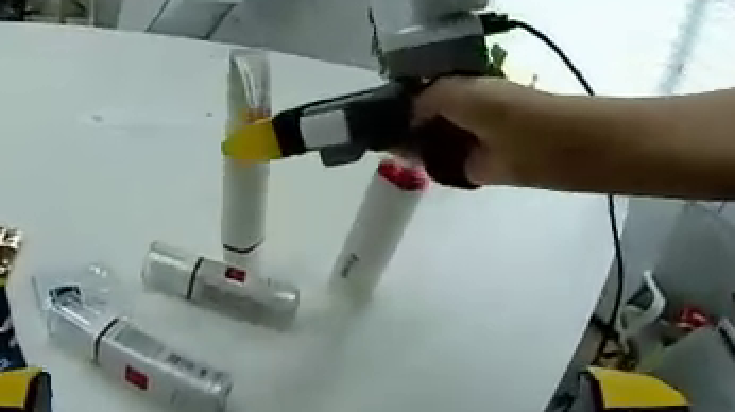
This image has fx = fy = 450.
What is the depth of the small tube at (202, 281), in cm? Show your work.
Actual size ≈ 12.5 cm
Edge pixels: (143, 263), (295, 311)
Apparent size = √((295 - 143)² + (311 - 263)²) = 159 px
Depth = focal length × actual size / apparent size = 450 × 12.5 / 159 = 35.4 cm
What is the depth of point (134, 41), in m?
0.998
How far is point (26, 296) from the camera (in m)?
0.267
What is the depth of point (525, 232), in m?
0.734
